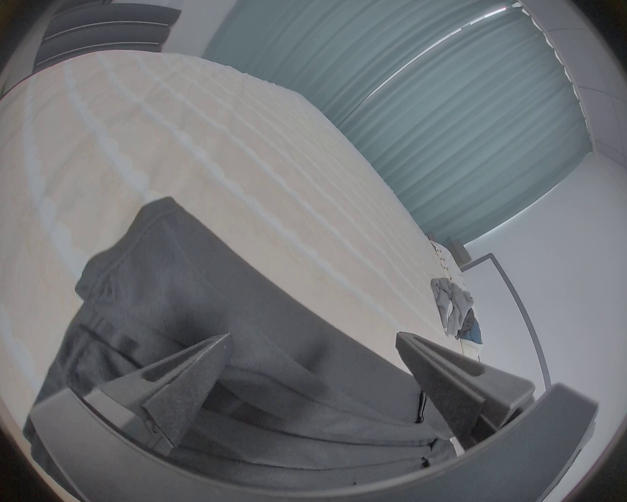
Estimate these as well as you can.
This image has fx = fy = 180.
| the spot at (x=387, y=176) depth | 139 cm |
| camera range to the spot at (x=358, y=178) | 58 cm |
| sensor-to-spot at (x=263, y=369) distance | 10 cm |
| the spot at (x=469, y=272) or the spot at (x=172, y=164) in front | the spot at (x=172, y=164) |
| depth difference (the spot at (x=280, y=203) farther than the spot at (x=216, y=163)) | 4 cm |
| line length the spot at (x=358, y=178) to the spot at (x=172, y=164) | 56 cm |
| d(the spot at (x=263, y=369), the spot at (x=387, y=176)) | 162 cm |
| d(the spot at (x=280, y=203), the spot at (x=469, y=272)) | 182 cm |
